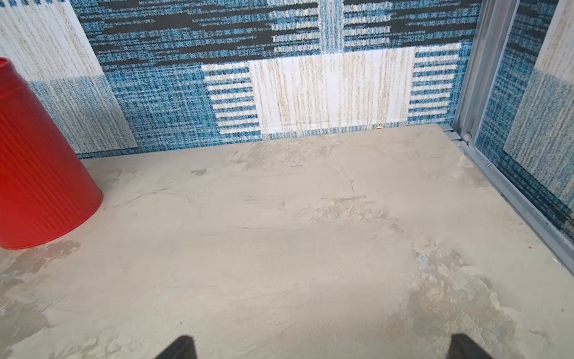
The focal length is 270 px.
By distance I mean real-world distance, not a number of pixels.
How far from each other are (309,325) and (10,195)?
1.036ft

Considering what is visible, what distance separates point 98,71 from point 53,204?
21.1 cm

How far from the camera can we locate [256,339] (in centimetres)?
21.2

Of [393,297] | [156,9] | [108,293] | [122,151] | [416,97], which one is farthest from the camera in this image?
[122,151]

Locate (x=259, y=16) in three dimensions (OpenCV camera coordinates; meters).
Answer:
(-0.034, -0.209, 0.404)

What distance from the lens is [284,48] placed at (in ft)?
1.387

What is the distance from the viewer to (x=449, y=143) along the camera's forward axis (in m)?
0.392

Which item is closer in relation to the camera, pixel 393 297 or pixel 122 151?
pixel 393 297

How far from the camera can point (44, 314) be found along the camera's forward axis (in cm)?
26.2

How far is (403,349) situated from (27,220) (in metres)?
0.388

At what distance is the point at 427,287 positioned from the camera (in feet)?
0.731

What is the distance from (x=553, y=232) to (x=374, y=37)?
1.074 feet

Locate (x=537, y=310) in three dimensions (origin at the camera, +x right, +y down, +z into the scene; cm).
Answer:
(20.3, 9.9, 19.1)

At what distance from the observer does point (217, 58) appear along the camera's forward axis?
1.423 feet

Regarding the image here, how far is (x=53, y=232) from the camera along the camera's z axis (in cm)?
33.6

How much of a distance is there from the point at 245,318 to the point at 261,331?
0.062ft

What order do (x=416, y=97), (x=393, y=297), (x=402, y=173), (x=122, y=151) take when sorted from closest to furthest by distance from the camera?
1. (x=393, y=297)
2. (x=402, y=173)
3. (x=416, y=97)
4. (x=122, y=151)

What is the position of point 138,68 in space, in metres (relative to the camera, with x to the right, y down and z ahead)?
(-0.214, -0.149, 0.446)

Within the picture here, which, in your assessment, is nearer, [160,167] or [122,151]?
[160,167]

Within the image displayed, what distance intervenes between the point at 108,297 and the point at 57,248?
0.110m

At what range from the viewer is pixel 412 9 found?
0.386 meters

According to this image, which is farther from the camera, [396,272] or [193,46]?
[193,46]

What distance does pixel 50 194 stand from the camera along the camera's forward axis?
326 millimetres
